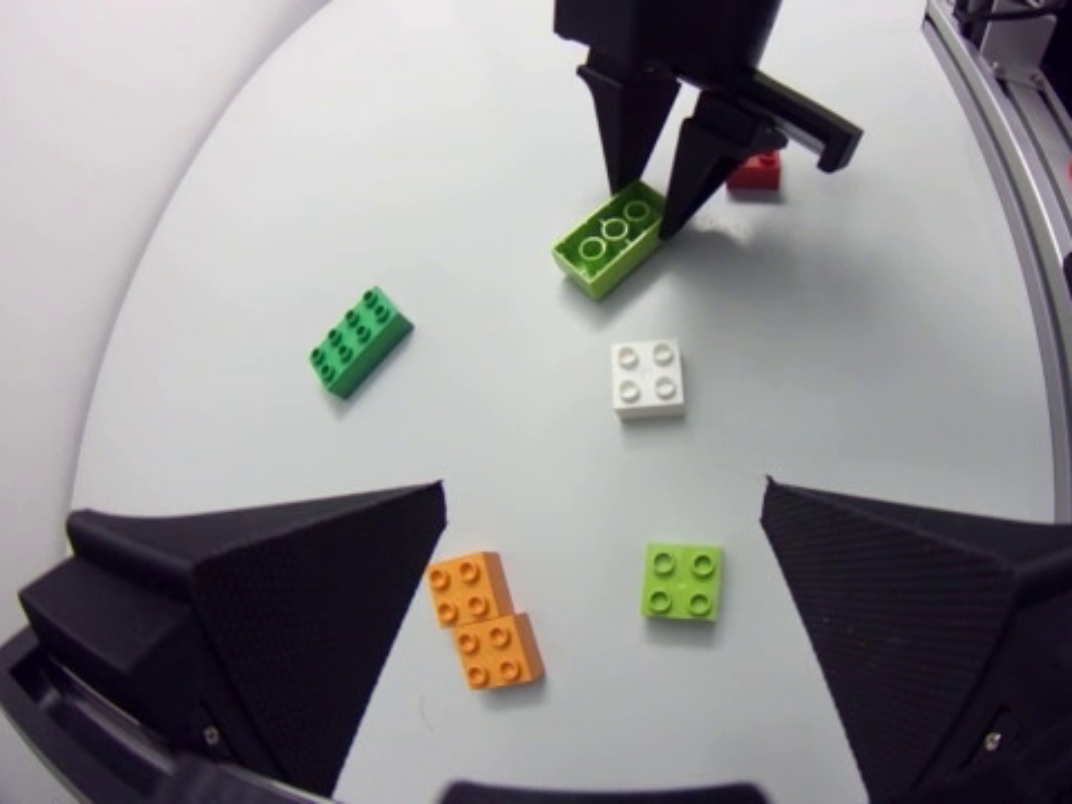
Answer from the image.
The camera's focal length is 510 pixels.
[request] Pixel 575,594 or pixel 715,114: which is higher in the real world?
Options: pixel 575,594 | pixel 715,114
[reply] pixel 715,114
